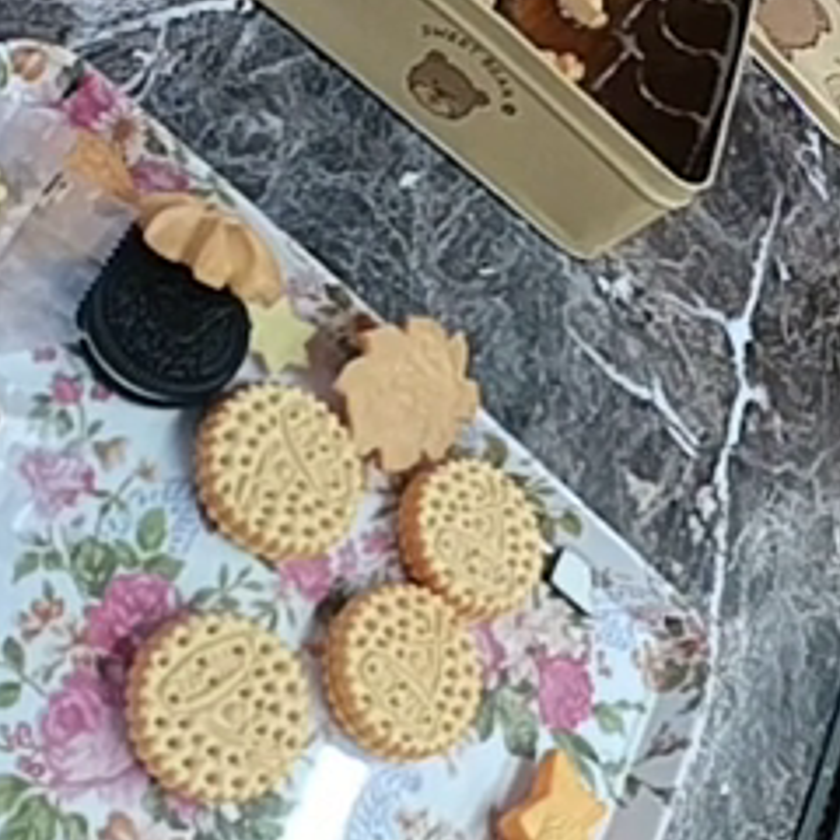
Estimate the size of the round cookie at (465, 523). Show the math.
True size ≈ 4.6 cm
Edges: (448, 462), (492, 617)
Apparent size = √((492 - 448)² + (617 - 462)²) = 161 px
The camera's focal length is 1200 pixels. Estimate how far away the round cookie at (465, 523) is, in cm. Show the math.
Depth = focal length · true size / apparent size = 1200 · 4.6 / 161 = 34.3 cm
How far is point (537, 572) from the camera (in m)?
0.352
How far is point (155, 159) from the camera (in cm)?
32.8
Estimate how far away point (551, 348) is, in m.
0.406
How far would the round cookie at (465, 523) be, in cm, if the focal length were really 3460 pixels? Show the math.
Depth = focal length · true size / apparent size = 3460 · 4.6 / 161 = 98.9 cm
